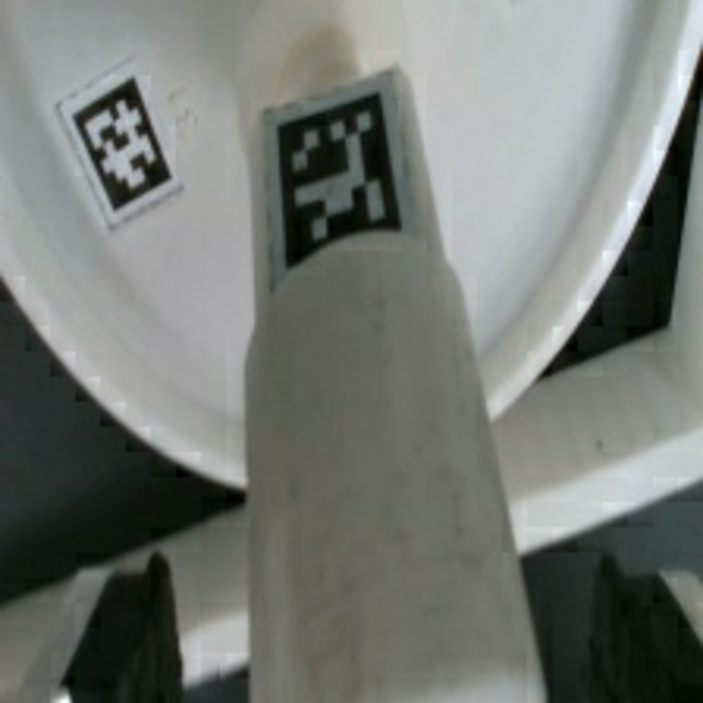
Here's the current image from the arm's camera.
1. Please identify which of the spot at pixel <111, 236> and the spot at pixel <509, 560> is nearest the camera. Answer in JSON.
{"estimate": "spot at pixel <509, 560>"}
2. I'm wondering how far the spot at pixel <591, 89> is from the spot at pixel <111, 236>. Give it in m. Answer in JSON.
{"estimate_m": 0.152}
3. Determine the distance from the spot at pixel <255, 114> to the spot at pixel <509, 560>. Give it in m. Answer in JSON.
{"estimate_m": 0.108}
